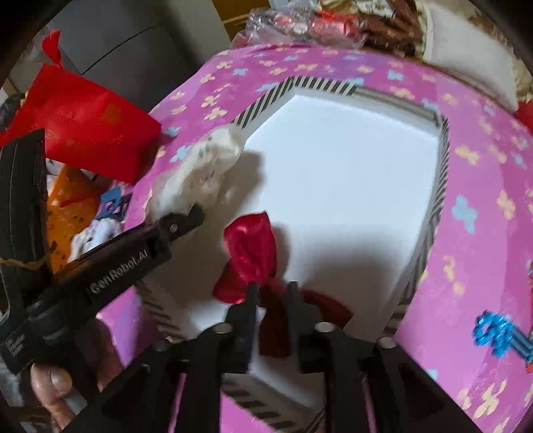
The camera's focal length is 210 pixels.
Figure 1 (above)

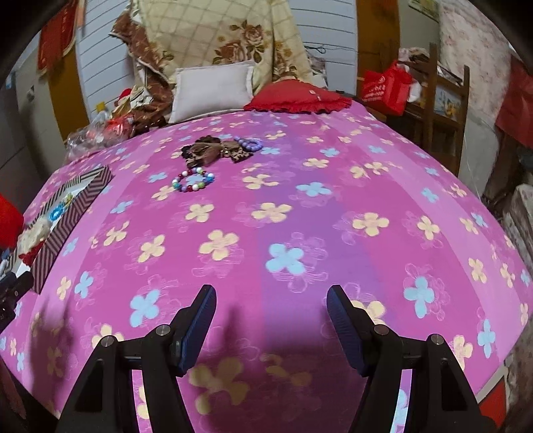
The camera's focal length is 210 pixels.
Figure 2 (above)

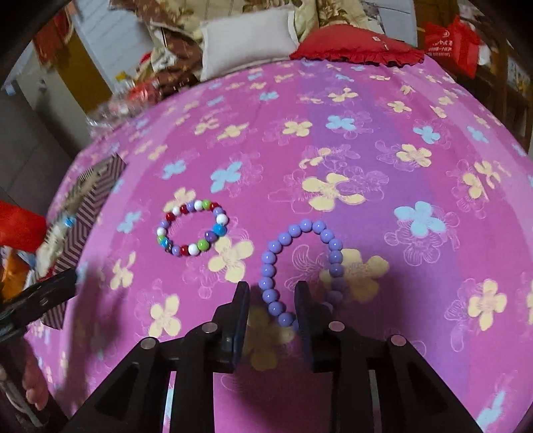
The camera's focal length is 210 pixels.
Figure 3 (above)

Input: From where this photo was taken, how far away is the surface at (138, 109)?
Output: 61.9cm.
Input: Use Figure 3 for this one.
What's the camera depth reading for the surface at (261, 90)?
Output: 31.8cm.
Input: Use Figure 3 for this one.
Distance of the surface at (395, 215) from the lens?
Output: 13.7cm.
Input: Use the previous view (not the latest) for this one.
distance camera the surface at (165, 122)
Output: 81.0cm.
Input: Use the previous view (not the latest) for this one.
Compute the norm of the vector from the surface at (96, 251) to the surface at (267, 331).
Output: 25.7cm.
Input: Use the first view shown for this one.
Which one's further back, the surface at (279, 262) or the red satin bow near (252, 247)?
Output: The surface at (279, 262).
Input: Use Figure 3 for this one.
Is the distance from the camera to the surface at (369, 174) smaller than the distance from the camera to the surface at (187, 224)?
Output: Yes.
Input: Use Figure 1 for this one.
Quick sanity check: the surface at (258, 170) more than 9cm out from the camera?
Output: Yes.
